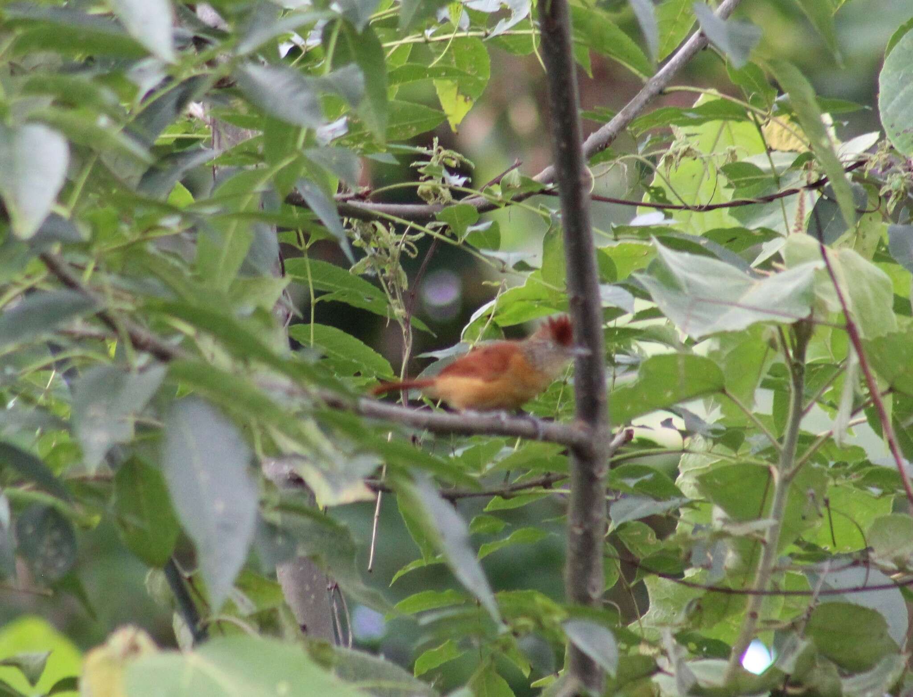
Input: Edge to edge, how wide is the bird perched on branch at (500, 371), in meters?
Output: Looks like 0.050 m.
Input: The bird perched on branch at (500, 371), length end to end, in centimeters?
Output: About 15.5 cm, I think.
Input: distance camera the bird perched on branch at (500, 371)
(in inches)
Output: It's about 42.8 in away.
